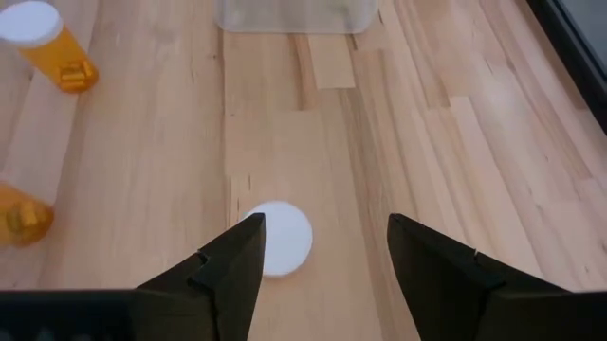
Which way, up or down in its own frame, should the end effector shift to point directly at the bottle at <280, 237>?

down

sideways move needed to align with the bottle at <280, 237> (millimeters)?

left by 23 millimeters

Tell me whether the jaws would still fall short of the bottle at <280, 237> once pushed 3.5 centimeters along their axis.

yes

